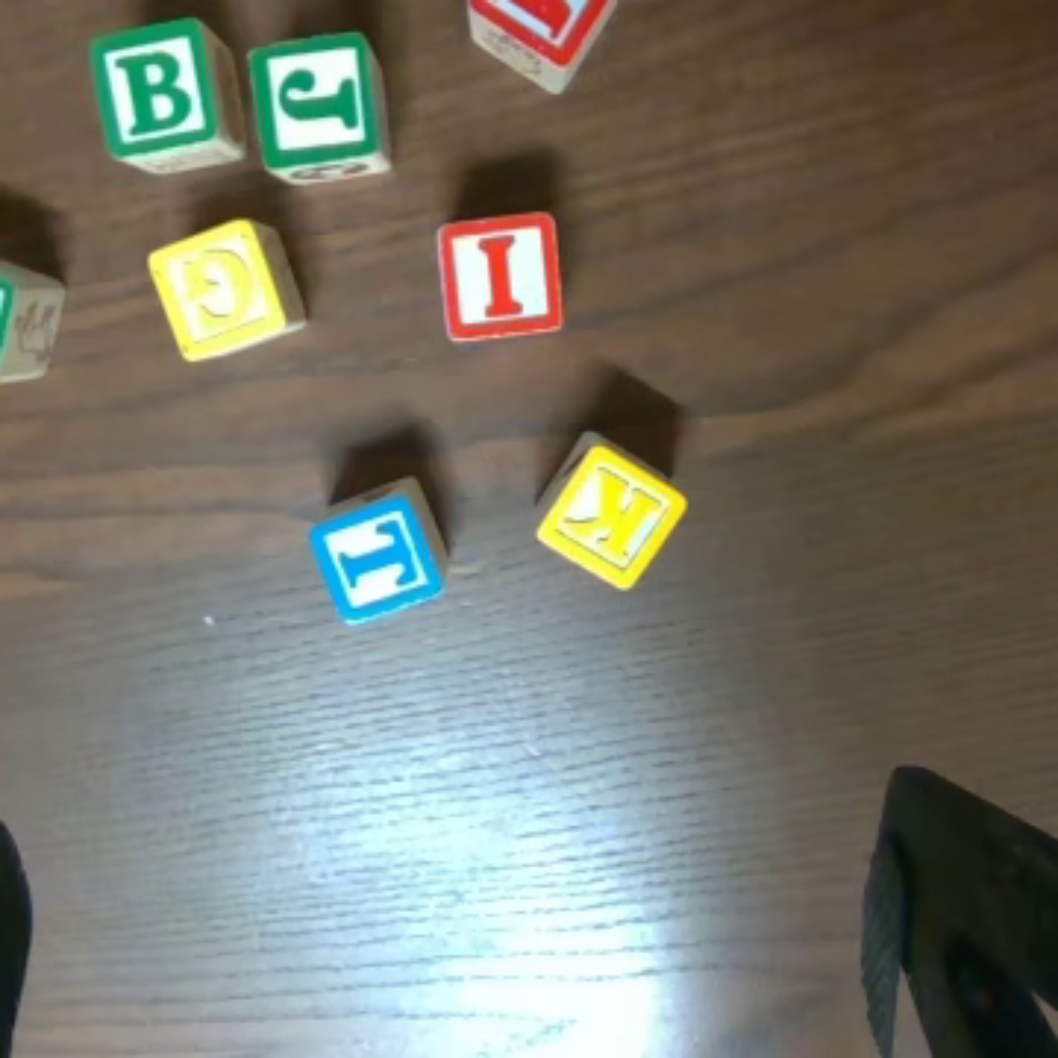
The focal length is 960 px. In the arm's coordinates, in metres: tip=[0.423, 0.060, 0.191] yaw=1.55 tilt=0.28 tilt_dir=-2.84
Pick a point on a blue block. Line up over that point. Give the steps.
Blue block: at (374, 542)
Spot straight below the gripper: (482, 530)
Offset right in the picture ≈ -0.029 m
Offset up in the picture ≈ 0.001 m
Picture right, in the arm's axes = (cos(yaw), sin(yaw)) = (cos(1.55), sin(1.55)) = (0.021, 1.000)
Picture up, in the arm's axes = (-sin(yaw), cos(yaw)) = (-1.000, 0.021)
Move = offset right · picture right + offset up · picture up = -0.029 · (0.021, 1.000) + 0.001 · (-1.000, 0.021) = (-0.002, -0.029) m
New position = tip + move = (0.423, 0.060) + (-0.002, -0.029) = (0.421, 0.031) m
Distance to move = √((-0.002)² + (-0.029)²) = 0.029 m
Lined up before moving (within 0.02 m)? 0.029 ≥ 0.02, so no
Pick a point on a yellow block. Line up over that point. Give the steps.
Yellow block: at (615, 512)
Spot straight below the gripper: (482, 530)
Offset right in the picture ≈ 0.037 m
Offset up in the picture ≈ 0.011 m
Picture right, in the arm's axes = (cos(yaw), sin(yaw)) = (cos(1.55), sin(1.55)) = (0.021, 1.000)
Picture up, in the arm's axes = (-sin(yaw), cos(yaw)) = (-1.000, 0.021)
Move = offset right · picture right + offset up · picture up = 0.037 · (0.021, 1.000) + 0.011 · (-1.000, 0.021) = (-0.010, 0.037) m
New position = tip + move = (0.423, 0.060) + (-0.010, 0.037) = (0.413, 0.097) m
Distance to move = √((-0.010)² + 0.037²) = 0.038 m
Lined up before moving (within 0.02 m)? 0.038 ≥ 0.02, so no
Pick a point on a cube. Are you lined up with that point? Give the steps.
Cube: at (166, 74)
Spot straight below the gripper: (482, 530)
Offset right in the picture ≈ -0.082 m
Offset up in the picture ≈ 0.122 m
Picture right, in the arm's axes = (cos(yaw), sin(yaw)) = (cos(1.55), sin(1.55)) = (0.021, 1.000)
Picture up, in the arm's axes = (-sin(yaw), cos(yaw)) = (-1.000, 0.021)
Move = offset right · picture right + offset up · picture up = -0.082 · (0.021, 1.000) + 0.122 · (-1.000, 0.021) = (-0.124, -0.079) m
New position = tip + move = (0.423, 0.060) + (-0.124, -0.079) = (0.299, -0.019) m
Distance to move = √((-0.124)² + (-0.079)²) = 0.147 m
Lined up (within 0.02 m)? 0.147 ≥ 0.02, so no
